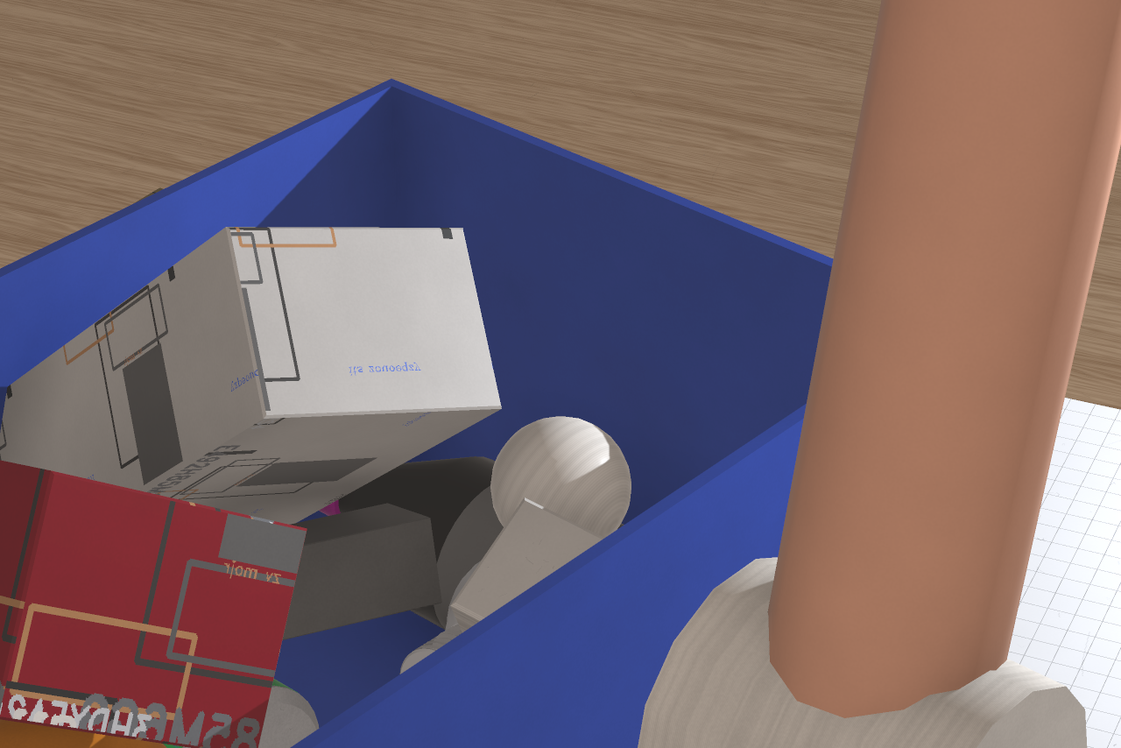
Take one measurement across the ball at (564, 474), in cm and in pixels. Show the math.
Actual size ≈ 4.5 cm
Opposite edges: (493, 467), (631, 481)
Apparent size = √((631 − 493)² + (481 − 467)²) = 139 px
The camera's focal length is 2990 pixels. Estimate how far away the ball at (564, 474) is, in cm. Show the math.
Distance = focal length × actual size ÷ apparent size = 2990 × 4.5 ÷ 139 = 96.8 cm
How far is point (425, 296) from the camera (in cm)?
93.6
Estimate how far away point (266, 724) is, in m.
0.97
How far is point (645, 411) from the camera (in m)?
1.09
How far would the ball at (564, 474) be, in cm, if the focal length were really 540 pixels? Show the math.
Distance = focal length × actual size ÷ apparent size = 540 × 4.5 ÷ 139 = 17.5 cm
